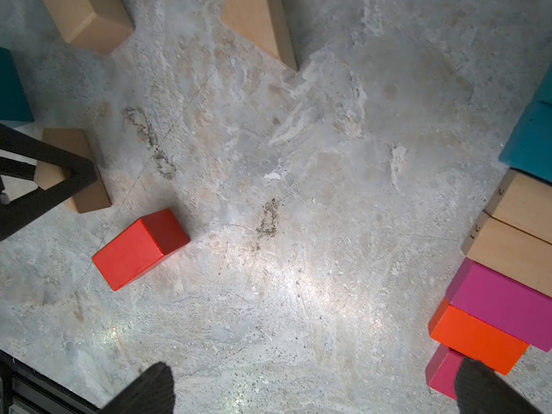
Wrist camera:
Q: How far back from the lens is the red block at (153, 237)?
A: 0.200m
